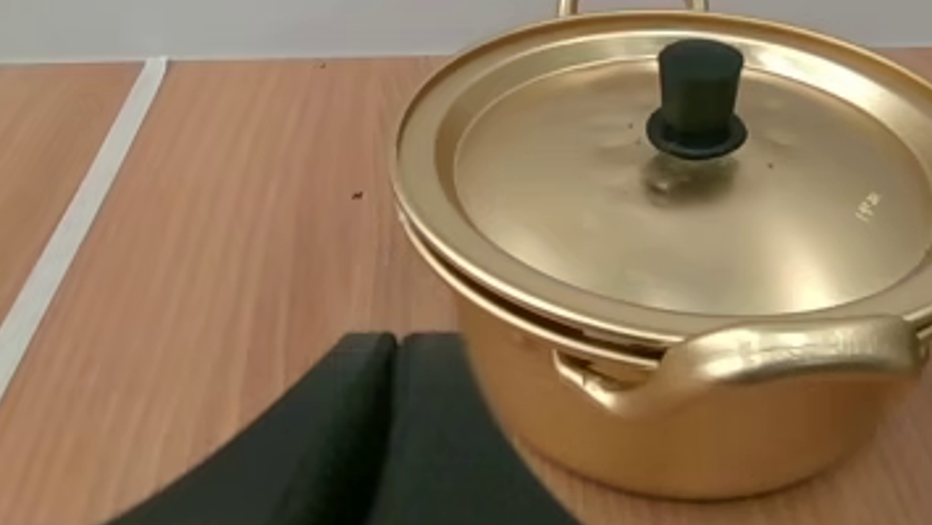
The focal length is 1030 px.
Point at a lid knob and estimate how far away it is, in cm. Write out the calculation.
Position in the image: (694, 127)
Endpoints: (697, 40), (697, 158)
Apparent span = 158 − 40 = 118 px
Physical span ≈ 3.2 cm
Distance = focal length × physical span / apparent span = 1030 × 3.2 / 118 = 27.9 cm
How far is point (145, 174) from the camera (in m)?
0.409
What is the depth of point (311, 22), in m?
0.488
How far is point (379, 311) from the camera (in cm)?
33.9
